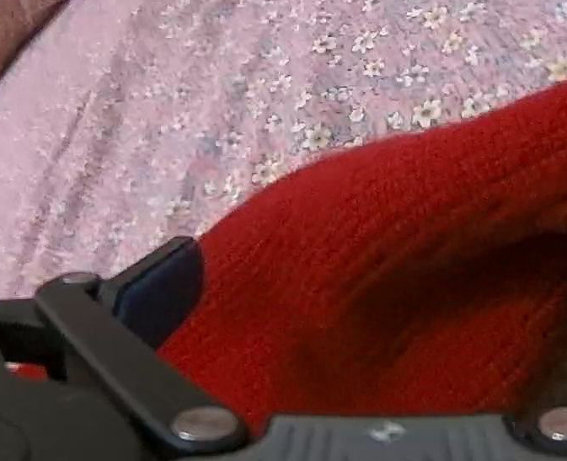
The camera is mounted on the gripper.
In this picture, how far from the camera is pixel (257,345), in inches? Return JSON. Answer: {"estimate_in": 5.4}
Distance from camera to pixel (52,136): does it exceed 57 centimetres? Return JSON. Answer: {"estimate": false}
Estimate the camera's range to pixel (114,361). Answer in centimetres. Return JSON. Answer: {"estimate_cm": 7.7}
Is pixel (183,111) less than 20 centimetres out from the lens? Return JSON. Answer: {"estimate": false}
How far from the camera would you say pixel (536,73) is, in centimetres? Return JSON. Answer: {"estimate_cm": 18.5}
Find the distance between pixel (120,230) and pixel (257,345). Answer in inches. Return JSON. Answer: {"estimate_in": 6.4}
